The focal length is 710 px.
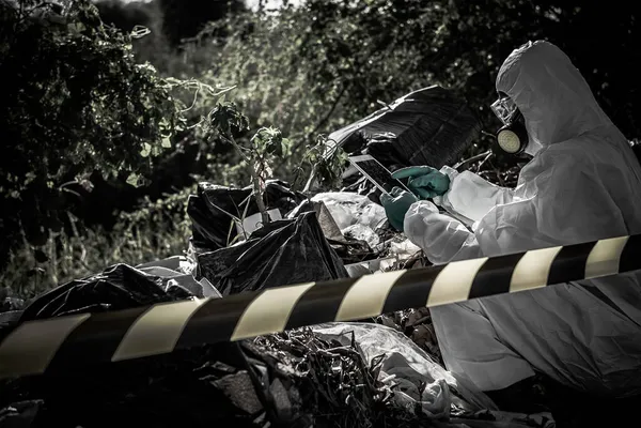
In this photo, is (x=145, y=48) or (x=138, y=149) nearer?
(x=138, y=149)

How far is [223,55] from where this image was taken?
10133mm

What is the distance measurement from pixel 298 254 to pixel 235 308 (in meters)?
1.12

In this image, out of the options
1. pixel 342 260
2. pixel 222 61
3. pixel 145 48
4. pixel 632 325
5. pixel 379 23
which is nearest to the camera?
pixel 632 325

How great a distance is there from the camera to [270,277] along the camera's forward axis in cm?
279

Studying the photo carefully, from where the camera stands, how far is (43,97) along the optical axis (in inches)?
162

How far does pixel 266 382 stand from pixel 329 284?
32cm

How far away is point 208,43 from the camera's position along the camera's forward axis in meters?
13.5

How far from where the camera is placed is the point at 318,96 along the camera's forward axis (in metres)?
8.30

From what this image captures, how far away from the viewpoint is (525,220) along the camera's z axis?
2.50m

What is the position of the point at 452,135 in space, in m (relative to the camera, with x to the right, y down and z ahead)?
(0.85, -0.51, 4.57)

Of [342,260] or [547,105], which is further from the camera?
[342,260]

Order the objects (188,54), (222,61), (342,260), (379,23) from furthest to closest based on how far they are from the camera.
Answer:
(188,54), (222,61), (379,23), (342,260)

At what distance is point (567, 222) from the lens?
244cm

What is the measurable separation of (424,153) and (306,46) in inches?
160

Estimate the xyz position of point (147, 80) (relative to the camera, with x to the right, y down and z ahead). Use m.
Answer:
(-1.00, -0.77, 4.11)

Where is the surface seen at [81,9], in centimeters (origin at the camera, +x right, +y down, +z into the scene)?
(-138, -118, 410)

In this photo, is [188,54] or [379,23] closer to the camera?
[379,23]

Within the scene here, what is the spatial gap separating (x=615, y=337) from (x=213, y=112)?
6.07 ft

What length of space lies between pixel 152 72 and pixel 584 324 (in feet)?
9.35

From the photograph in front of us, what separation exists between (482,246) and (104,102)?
2620 mm

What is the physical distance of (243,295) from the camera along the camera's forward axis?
5.72 feet

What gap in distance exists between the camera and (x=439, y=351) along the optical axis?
291 centimetres
